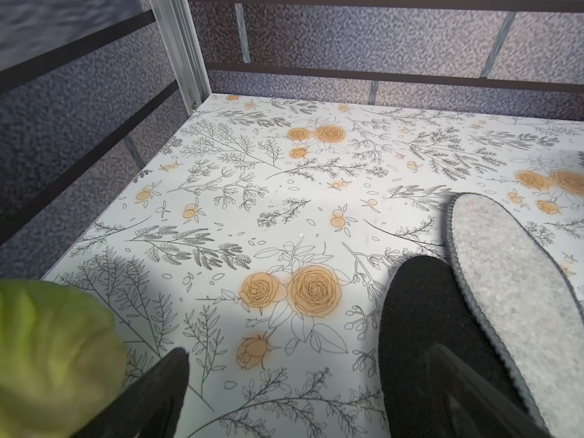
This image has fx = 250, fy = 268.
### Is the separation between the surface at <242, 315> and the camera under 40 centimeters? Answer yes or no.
Yes.

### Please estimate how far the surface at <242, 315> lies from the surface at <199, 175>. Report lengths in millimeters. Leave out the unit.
159

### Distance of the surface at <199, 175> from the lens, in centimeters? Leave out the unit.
27

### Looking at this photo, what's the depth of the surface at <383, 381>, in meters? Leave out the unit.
0.14

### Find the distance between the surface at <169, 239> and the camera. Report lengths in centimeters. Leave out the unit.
22

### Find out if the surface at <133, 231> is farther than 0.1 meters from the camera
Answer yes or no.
Yes.

